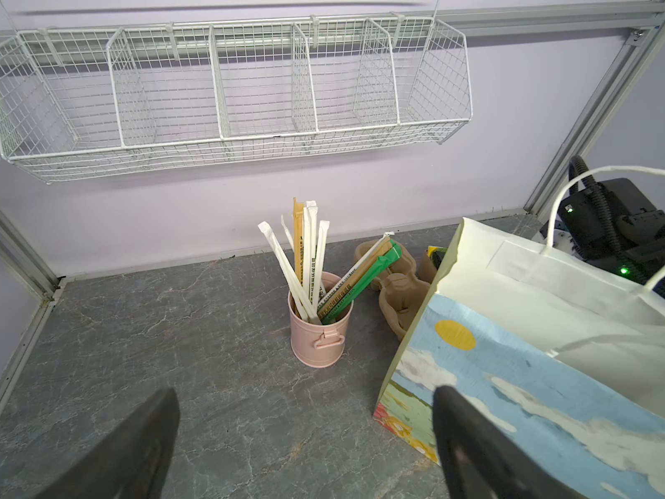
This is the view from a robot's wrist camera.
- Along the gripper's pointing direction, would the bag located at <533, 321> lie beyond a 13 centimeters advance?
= Yes.
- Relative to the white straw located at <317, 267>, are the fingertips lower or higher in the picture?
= Lower.
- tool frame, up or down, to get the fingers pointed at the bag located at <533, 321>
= down
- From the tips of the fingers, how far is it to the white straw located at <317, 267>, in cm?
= 33.0
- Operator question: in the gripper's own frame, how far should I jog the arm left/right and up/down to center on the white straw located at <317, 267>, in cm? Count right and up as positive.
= [3.2, -12.9]
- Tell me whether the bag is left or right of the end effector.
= right
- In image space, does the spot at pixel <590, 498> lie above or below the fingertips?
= Below.
